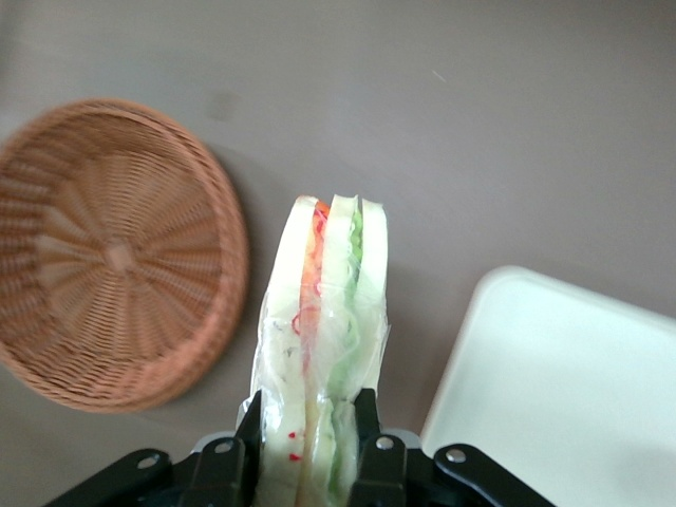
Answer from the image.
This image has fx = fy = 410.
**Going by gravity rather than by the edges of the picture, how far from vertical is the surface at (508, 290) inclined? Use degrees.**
88 degrees

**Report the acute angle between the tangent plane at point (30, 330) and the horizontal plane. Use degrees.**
61 degrees

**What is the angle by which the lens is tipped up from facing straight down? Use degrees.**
9 degrees

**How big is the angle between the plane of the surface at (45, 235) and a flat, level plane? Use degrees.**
1 degree

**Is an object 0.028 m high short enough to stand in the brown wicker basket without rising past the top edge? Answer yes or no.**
yes

